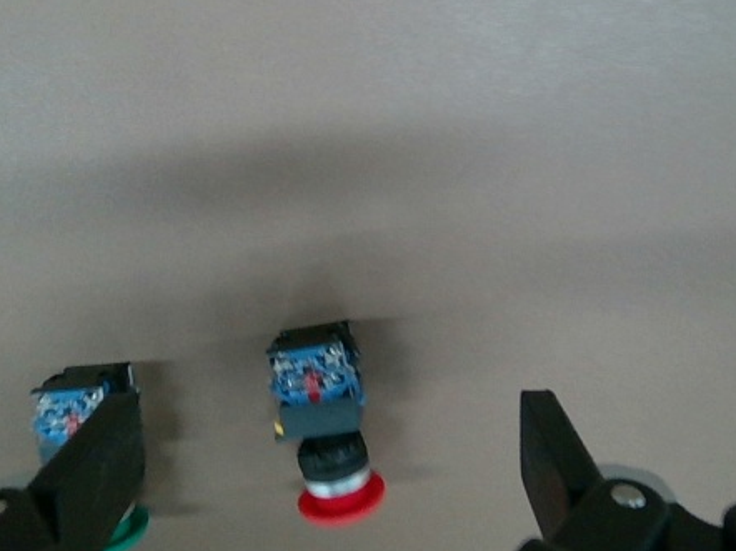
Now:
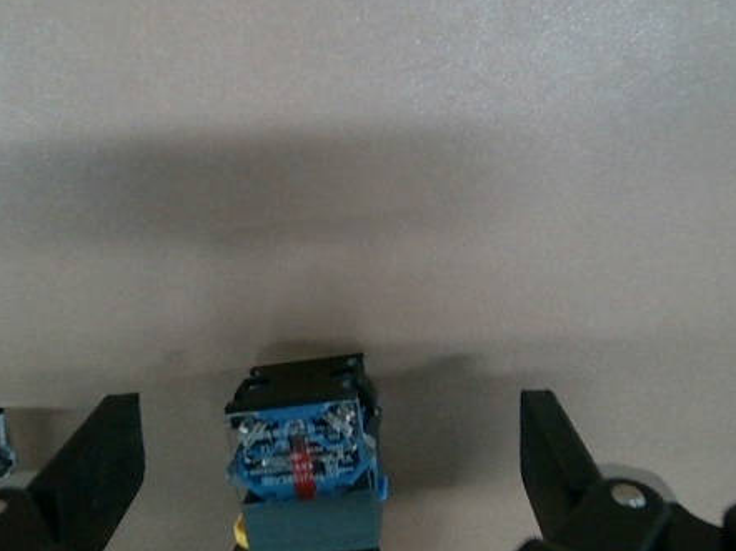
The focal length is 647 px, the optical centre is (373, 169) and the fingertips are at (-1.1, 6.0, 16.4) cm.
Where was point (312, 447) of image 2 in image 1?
[317, 373]
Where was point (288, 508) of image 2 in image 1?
[305, 409]
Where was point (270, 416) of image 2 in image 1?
[292, 356]
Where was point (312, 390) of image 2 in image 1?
[316, 341]
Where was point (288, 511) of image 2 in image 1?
[305, 411]
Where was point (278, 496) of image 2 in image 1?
[299, 402]
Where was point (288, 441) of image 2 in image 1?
[303, 370]
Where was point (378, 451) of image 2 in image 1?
[359, 378]
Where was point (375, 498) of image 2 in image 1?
[356, 402]
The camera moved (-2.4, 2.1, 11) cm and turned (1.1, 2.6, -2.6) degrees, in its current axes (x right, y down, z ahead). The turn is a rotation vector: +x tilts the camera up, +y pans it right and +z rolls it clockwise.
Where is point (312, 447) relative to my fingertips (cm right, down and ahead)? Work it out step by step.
In image 1: (317, 373)
Lens distortion: small
Corrected for the turn = (317, 373) rotated by (-1.1, -2.6, 2.6) degrees = (277, 384)
Parallax in y = 384 - 447 = -63 px
Pixels from centre = 384 - 169 = 215 px
Depth = (focal length · move down - pixels from centre · move ahead) / parallax = (647 · 2.1 - 215 · 11) / (-63) = (1358.7 - 2365) / (-63) = -1006.3 / (-63) = 16.0 cm
Right of the camera = (x - centre x) · depth / focal length = (312 - 373) · 16.0 / 647 = -1.5 cm
Down from the camera = (y - centre y) · depth / focal length = (447 - 169) · 16.0 / 647 = 6.9 cm
Offset = (right, down, depth) - fingertips = (-1.5, 6.9, 16.0) - (-1.1, 6.0, 16.4) = (-0.4, 0.9, -0.4) cm
Would the fingertips close on that exact spot? yes
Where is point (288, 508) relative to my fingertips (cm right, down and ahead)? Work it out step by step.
In image 1: (305, 409)
Lens distortion: small
Corrected for the turn = (305, 409) rotated by (-1.1, -2.6, 2.6) degrees = (263, 421)
Parallax in y = 421 - 508 = -87 px
Pixels from centre = 421 - 169 = 252 px
Depth = (focal length · move down - pixels from centre · move ahead) / parallax = (647 · 2.1 - 252 · 11) / (-87) = (1358.7 - 2772) / (-87) = -1413.3 / (-87) = 16.2 cm
Right of the camera = (x - centre x) · depth / focal length = (288 - 373) · 16.2 / 647 = -2.1 cm
Down from the camera = (y - centre y) · depth / focal length = (508 - 169) · 16.2 / 647 = 8.5 cm
Offset = (right, down, depth) - fingertips = (-2.1, 8.5, 16.2) - (-1.1, 6.0, 16.4) = (-1.0, 2.5, -0.2) cm
Would the fingertips close on that exact spot? no
